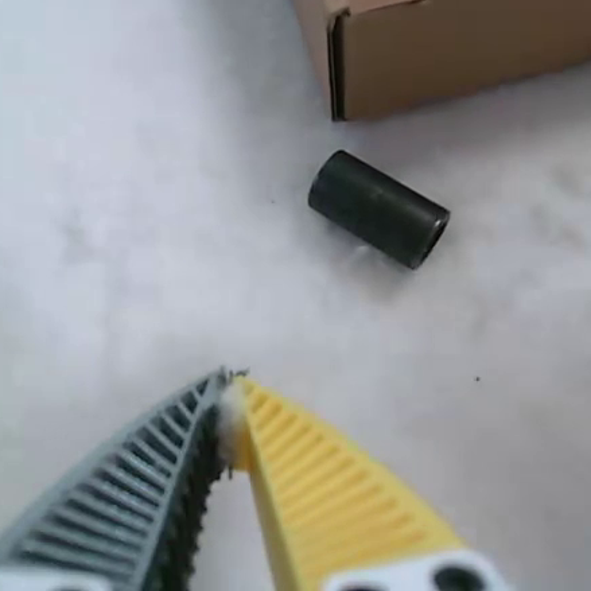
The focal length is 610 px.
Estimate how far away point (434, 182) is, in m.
0.180
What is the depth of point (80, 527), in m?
0.086
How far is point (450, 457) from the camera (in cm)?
15.2
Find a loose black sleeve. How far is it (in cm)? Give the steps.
Pixel: (378, 209)
Endpoints: (316, 175), (435, 243)
Size in the image = sqrt((435 - 316)^2 + (243 - 175)^2) = 137 px
Physical size ≈ 3.8 cm
Distance from the camera = focal length * physical size / size in the image = 610 * 3.8 / 137 = 16.9 cm
